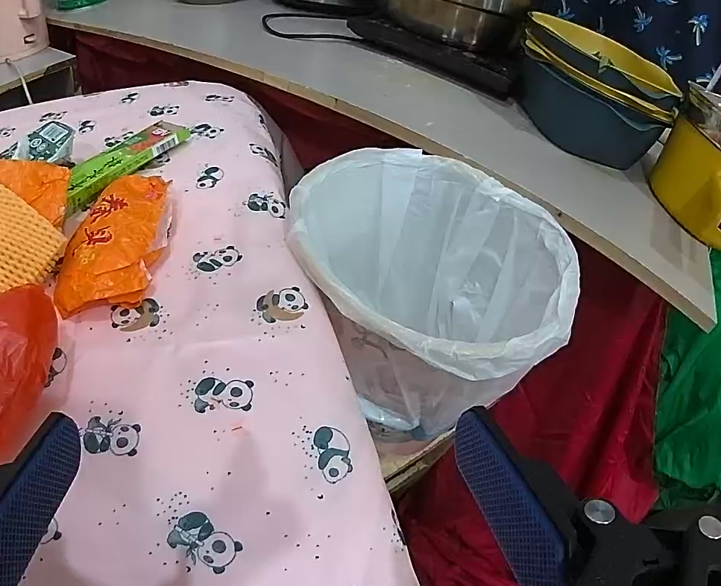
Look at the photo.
estimated depth of the bin located at (432, 272): 0.537 m
